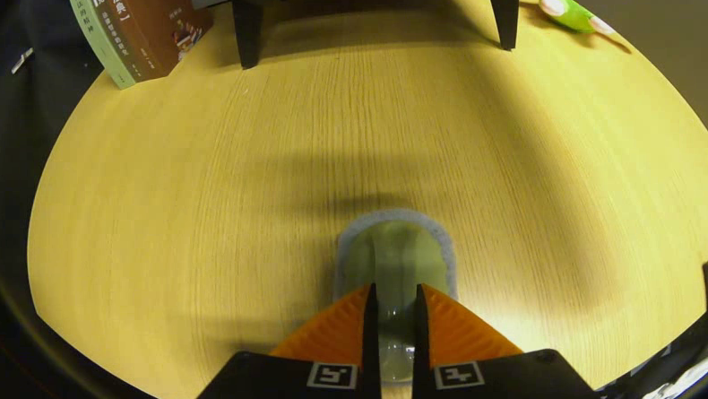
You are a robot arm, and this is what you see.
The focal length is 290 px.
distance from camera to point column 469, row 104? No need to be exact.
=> Depth: 0.25 m.
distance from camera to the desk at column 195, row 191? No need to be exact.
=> Depth: 0.25 m.
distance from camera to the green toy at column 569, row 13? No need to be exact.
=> Depth: 0.27 m.
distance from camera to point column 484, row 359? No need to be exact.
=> Depth: 0.07 m.
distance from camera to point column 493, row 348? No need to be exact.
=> Depth: 0.08 m.
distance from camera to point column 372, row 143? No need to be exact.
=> Depth: 0.24 m.
